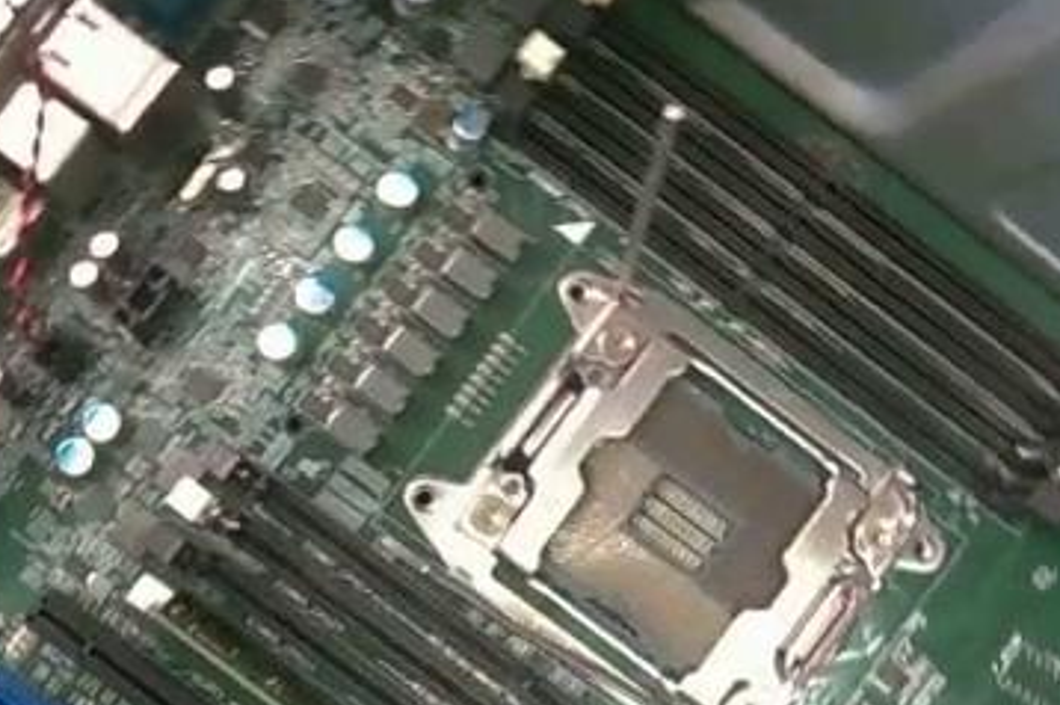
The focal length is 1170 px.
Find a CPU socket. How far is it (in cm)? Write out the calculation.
Position in the image: (673, 522)
Endpoints: (522, 412), (843, 640)
Size in pixels = sqrt((843 - 522)**2 + (640 - 412)**2) = 394 px
Real size ~ 8.6 cm
Depth = focal length * real size / size in pixels = 1170 * 8.6 / 394 = 25.5 cm
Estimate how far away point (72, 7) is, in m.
0.225
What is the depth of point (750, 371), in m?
0.255
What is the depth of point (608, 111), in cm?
25.5
